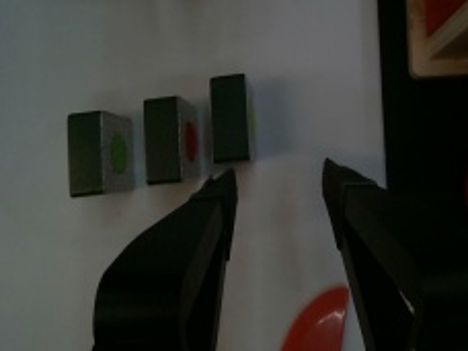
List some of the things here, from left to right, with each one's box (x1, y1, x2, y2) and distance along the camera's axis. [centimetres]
- dark green block: [68, 111, 133, 197], 18.0 cm
- dark green block: [144, 96, 199, 185], 17.8 cm
- red round object: [185, 123, 197, 162], 19.4 cm
- dark green block: [209, 74, 252, 164], 17.6 cm

